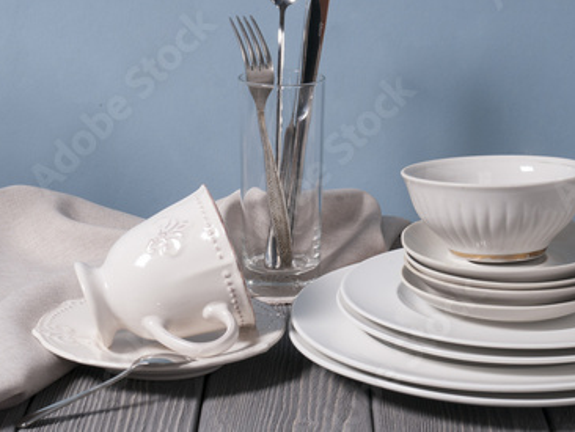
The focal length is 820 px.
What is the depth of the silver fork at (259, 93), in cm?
89.7
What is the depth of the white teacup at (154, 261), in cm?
67.4
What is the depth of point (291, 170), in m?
0.911
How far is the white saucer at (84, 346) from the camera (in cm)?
69.7
